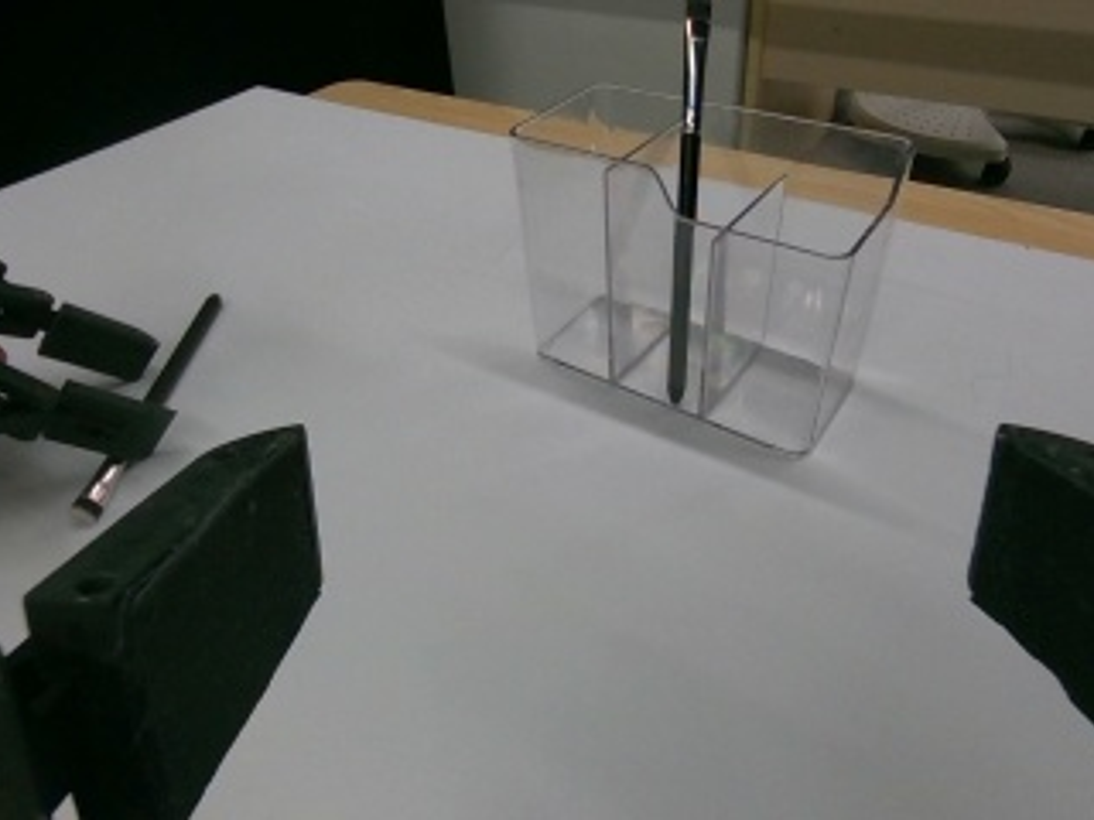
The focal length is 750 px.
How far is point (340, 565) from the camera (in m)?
0.251
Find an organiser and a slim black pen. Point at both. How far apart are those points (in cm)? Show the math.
Organiser: at (801, 179), depth ≈ 27.0 cm
Slim black pen: at (682, 298), depth ≈ 26.1 cm
Offset across the image ≈ 6.4 cm
Depth offset = 27.0 - 26.1 = 0.9 cm
Total distance = √(offset across the image² + depth offset²) = √(6.4² + 0.9²) = 6.5 cm
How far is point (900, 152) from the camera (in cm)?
24.3
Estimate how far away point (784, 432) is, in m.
0.272
